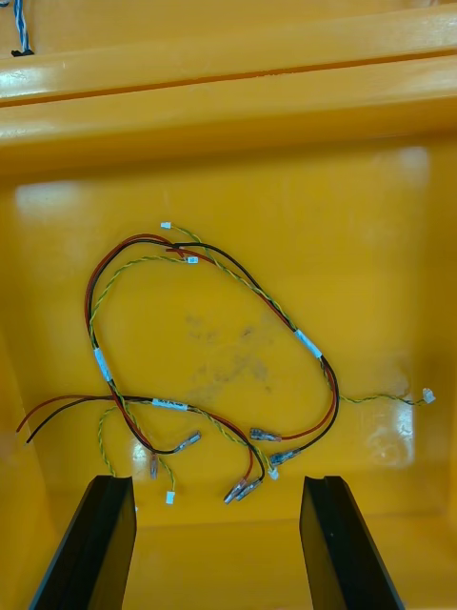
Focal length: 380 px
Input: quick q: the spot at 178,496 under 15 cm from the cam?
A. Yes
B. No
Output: B
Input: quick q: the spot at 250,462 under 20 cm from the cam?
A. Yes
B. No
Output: B
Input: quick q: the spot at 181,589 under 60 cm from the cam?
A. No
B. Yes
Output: B
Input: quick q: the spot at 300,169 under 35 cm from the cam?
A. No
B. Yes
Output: B
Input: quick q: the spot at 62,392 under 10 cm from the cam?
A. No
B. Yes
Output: A
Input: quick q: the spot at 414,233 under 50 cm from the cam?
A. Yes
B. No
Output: A
